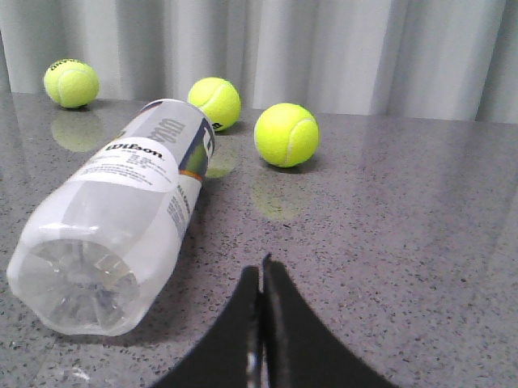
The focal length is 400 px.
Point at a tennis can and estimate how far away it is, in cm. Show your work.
Position in the image: (129, 219)
Opposite edges: (67, 180), (178, 254)
Apparent span = √((178 - 67)² + (254 - 180)²) = 133 px
Physical span ≈ 6.9 cm
Distance = focal length × physical span / apparent span = 400 × 6.9 / 133 = 20.8 cm
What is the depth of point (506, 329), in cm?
23.0
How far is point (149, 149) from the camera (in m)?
0.251
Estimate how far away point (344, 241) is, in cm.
30.2
